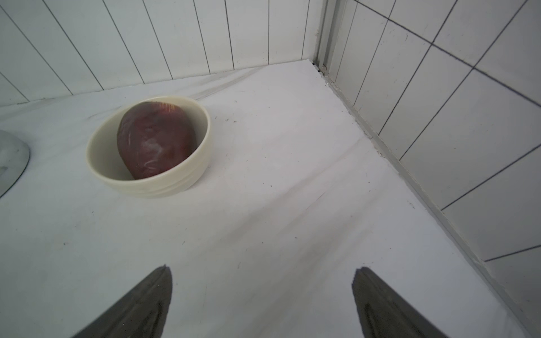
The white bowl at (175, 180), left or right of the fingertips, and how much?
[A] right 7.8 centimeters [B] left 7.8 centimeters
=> B
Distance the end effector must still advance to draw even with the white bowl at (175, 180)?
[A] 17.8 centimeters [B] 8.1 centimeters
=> B
